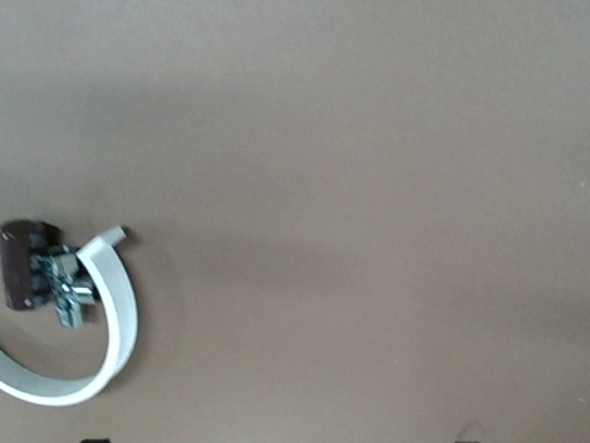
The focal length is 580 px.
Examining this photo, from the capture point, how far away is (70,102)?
1.271 feet

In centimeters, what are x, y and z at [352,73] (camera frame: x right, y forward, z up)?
(3.3, 33.1, 8.3)

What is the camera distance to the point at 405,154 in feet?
1.101

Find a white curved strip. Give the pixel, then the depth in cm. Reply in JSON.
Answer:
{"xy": [64, 390], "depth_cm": 44.6}

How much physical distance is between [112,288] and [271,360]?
0.120 meters

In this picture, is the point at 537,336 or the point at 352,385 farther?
the point at 352,385

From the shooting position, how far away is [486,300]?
1.140ft

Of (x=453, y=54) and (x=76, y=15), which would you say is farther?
(x=76, y=15)

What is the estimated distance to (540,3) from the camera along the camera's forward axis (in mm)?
295

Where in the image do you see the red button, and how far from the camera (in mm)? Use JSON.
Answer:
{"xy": [30, 264], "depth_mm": 408}

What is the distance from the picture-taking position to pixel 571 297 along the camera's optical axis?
332mm

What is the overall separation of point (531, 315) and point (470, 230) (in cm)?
6.5

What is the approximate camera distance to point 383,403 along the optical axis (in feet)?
1.272

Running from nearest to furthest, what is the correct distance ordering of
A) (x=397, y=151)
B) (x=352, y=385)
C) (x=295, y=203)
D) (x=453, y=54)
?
1. (x=453, y=54)
2. (x=397, y=151)
3. (x=295, y=203)
4. (x=352, y=385)

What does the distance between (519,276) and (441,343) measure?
66 millimetres

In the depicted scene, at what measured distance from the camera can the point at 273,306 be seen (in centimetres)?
38.9

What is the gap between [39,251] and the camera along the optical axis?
40.9 centimetres

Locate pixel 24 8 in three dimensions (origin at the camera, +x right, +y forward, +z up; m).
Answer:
(-0.170, 0.377, 0.134)

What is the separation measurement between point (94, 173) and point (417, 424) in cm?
27.8
